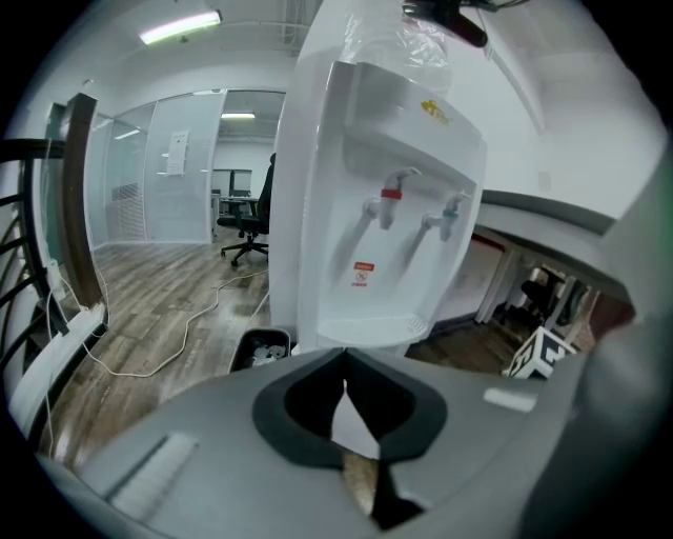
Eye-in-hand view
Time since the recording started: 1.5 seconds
Q1. What's the depth to the bin at (x=258, y=348)?
A1. 495 millimeters

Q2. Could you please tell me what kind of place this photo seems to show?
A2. It appears to be an indoor office space with a wood-look floor and white walls.

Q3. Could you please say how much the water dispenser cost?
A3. Sorry, I can't tell from the photo.

Q4. dist the bin at (x=258, y=348) to the spot at pixel (x=471, y=223)?
A4. 695 millimeters

Q5. How much larger is the depth of the spot at pixel (x=471, y=223) than that of the spot at pixel (x=311, y=203)?
A5. 62 millimeters

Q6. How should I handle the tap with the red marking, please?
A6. Please operate it slowly and keep fingers clear of the spout, as red often signals hot water.

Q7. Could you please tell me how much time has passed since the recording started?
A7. The recording started 1.5 seconds ago.

